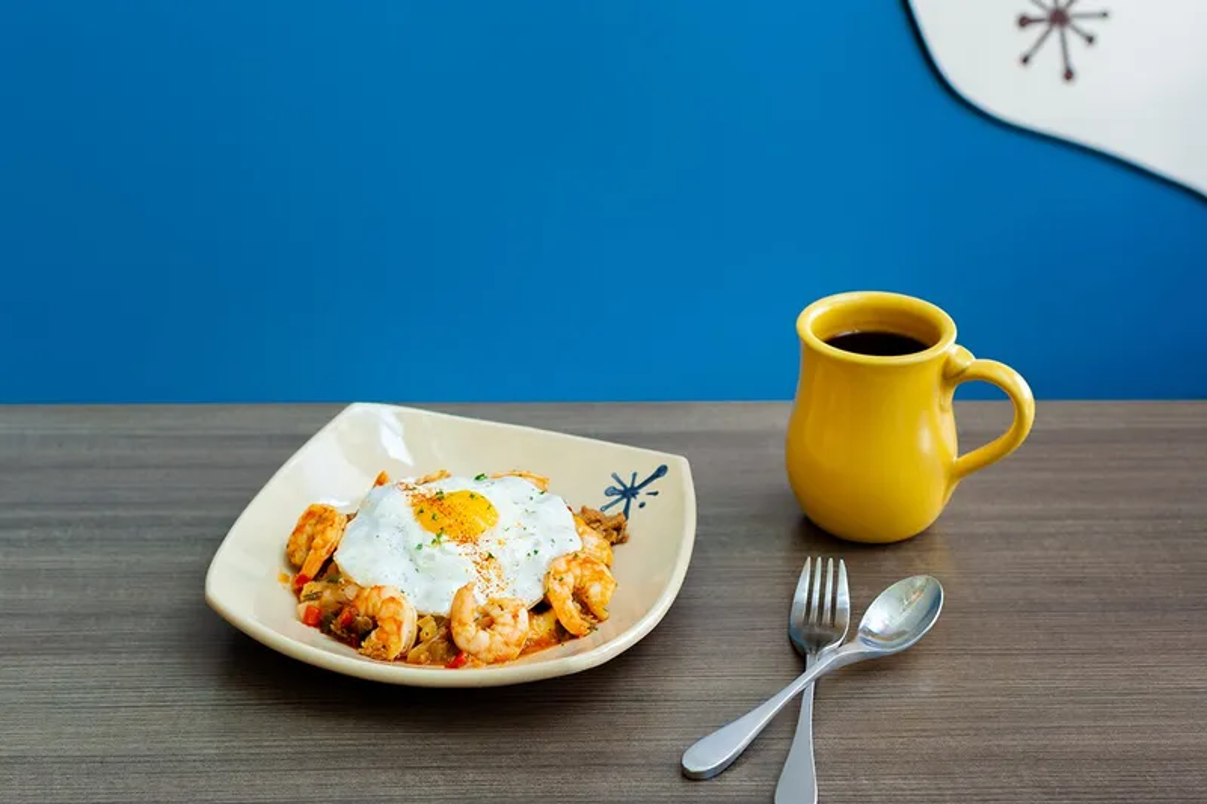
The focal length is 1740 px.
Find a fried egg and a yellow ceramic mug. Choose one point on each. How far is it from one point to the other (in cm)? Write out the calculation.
Fried egg: pixel (459, 539), depth ≈ 73.2 cm
Yellow ceramic mug: pixel (886, 417), depth ≈ 75.0 cm
Difference across the image ≈ 19.0 cm
Depth difference = 75.0 - 73.2 = 1.8 cm
Distance = √(difference across the image² + depth difference²) = √(19.0² + 1.8²) = 19.1 cm
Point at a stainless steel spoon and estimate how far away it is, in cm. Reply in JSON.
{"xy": [869, 641], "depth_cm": 71.2}
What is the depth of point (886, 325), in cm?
79.3
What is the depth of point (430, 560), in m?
0.723
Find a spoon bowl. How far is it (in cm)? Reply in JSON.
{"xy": [901, 614], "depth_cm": 72.8}
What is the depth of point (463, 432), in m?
0.849
